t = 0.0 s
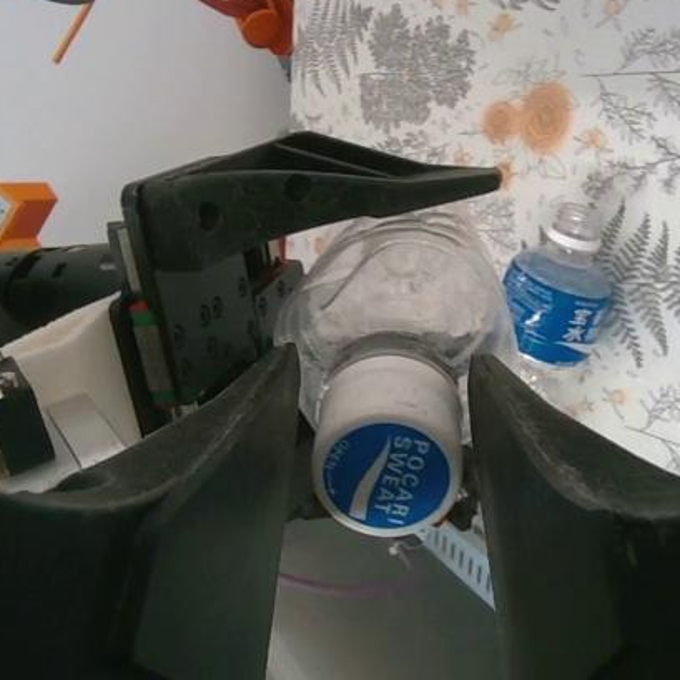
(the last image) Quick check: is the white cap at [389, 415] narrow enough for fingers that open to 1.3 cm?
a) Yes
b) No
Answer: b
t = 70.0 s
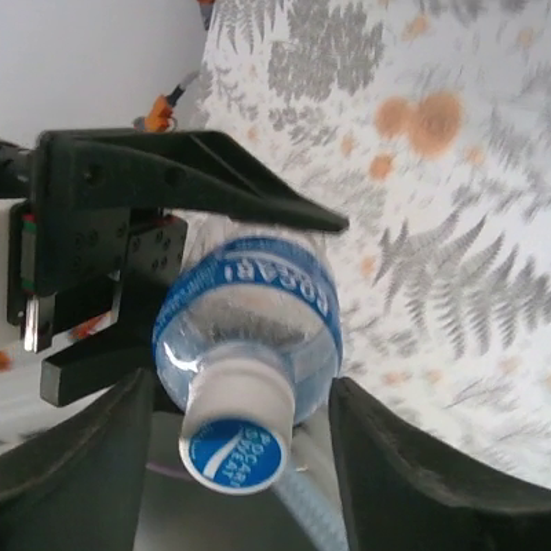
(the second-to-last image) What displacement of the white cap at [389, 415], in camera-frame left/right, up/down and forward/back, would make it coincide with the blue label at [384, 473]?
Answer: 0.1 cm left, then 1.2 cm down, then 0.3 cm forward
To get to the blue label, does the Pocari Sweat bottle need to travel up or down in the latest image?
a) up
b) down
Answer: b
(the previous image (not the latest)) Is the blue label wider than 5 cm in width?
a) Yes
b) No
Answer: b
